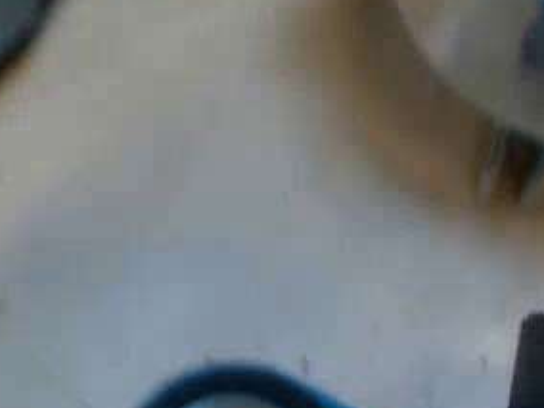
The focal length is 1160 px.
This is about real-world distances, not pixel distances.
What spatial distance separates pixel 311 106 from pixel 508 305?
4.7 cm

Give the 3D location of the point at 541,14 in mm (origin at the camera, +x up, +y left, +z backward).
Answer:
(22, -31, -139)

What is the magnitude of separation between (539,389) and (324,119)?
9.8 cm

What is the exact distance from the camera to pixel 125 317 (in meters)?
0.19

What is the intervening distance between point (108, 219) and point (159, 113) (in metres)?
0.02

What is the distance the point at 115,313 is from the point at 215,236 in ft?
0.07

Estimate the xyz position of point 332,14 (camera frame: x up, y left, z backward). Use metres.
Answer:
(0.034, -0.011, -0.211)

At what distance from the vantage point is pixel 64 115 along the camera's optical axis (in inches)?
8.05

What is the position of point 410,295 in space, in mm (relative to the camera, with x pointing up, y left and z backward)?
(-15, -22, -191)

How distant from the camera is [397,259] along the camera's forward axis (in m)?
0.19

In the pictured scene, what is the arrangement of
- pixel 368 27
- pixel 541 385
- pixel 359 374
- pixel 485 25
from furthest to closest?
1. pixel 368 27
2. pixel 359 374
3. pixel 485 25
4. pixel 541 385

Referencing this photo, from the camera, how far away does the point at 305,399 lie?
0.378ft

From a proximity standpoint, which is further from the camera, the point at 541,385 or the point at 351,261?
the point at 351,261

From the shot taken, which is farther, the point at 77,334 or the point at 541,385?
the point at 77,334

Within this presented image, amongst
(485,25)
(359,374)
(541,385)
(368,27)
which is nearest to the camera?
(541,385)

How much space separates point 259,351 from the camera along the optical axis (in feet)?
0.62

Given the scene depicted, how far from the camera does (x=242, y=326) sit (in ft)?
0.62

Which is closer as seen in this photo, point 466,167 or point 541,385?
point 541,385

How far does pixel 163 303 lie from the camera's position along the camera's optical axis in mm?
191

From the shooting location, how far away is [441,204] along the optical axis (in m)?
0.20

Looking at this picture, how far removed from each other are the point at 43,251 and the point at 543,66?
0.297 ft

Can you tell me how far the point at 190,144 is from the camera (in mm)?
202

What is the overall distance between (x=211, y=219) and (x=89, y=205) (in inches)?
0.84
